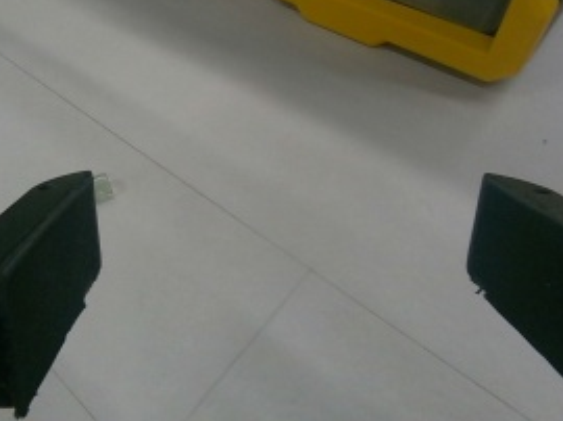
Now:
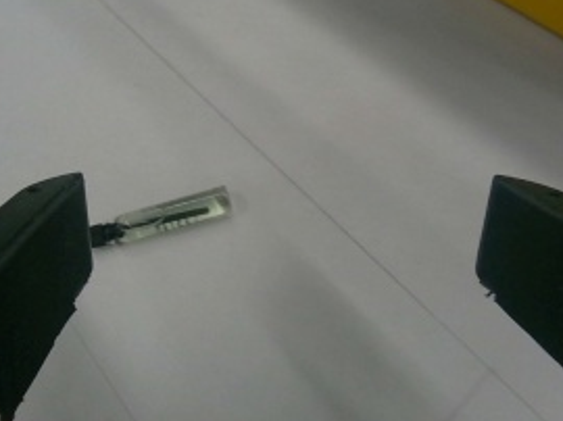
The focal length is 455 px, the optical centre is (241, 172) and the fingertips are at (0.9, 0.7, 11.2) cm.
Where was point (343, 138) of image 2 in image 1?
[202, 133]
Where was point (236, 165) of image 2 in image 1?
[117, 161]
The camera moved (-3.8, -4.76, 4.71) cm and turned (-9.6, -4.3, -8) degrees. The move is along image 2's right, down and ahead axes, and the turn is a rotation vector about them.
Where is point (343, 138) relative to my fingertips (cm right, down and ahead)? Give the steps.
Same point in image 1: (202, 133)
Lens distortion: small
Corrected for the turn = (202, 133) rotated by (9.6, 4.3, 8) degrees = (247, 52)
Parallax in x = 247 - 343 = -96 px
Pixels from centre = 247 - 241 = 6 px
Depth = (focal length * move right - pixels from centre * move ahead) / parallax = (455 * (-3.8) - 6 * 4.71) / (-96) = (-1729 - 28.26) / (-96) = -1757.26 / (-96) = 18.3 cm
Right of the camera = (x - centre x) * depth / focal length = (343 - 241) * 18.3 / 455 = 4.1 cm
Down from the camera = (y - centre y) * depth / focal length = (138 - 172) * 18.3 / 455 = -1.4 cm
From the fingertips = (right, down, depth) - fingertips = (4.1, -1.4, 18.3) - (0.9, 0.7, 11.2) = (3.2, -2.1, 7.1) cm
Between the fingers? no
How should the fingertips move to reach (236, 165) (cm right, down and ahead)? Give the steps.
Same point in image 1: (117, 161)
Lens distortion: small
Corrected for the turn = (117, 161) rotated by (9.6, 4.3, 8) degrees = (159, 70)
Parallax in y = 70 - 165 = -95 px
Pixels from centre = 70 - 172 = -102 px
Depth = (focal length * move down - pixels from centre * move ahead) / parallax = (455 * (-4.76) - (-102) * 4.71) / (-95) = (-2165.8 - (-480.42)) / (-95) = -1685.38 / (-95) = 17.7 cm
Right of the camera = (x - centre x) * depth / focal length = (236 - 241) * 17.7 / 455 = -0.2 cm
Down from the camera = (y - centre y) * depth / focal length = (165 - 172) * 17.7 / 455 = -0.3 cm
From the fingertips = (right, down, depth) - fingertips = (-0.2, -0.3, 17.7) - (0.9, 0.7, 11.2) = (-1.1, -1.0, 6.5) cm
Between the fingers? no
